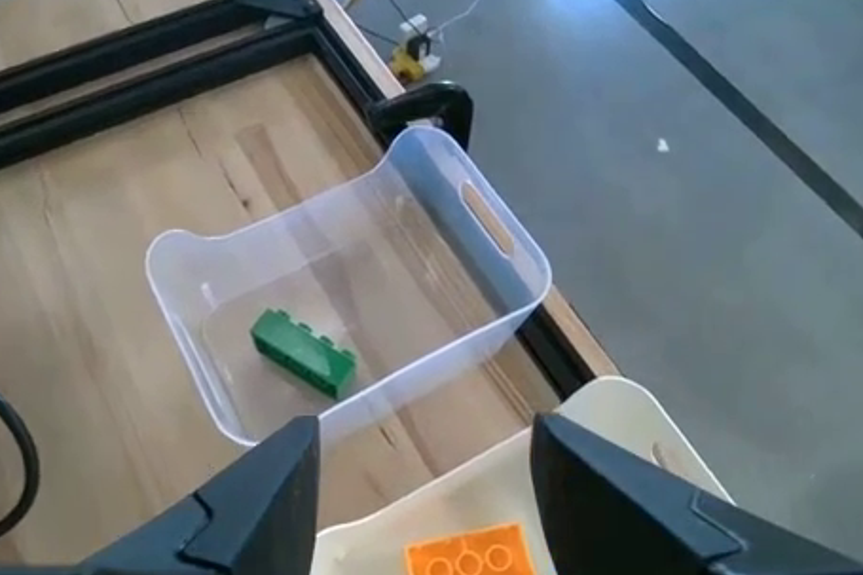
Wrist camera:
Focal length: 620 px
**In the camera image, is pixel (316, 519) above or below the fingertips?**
Below

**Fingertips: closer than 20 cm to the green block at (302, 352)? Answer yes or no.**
No

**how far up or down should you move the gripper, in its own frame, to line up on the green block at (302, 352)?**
8.2 cm down

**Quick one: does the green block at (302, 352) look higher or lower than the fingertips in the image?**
Higher

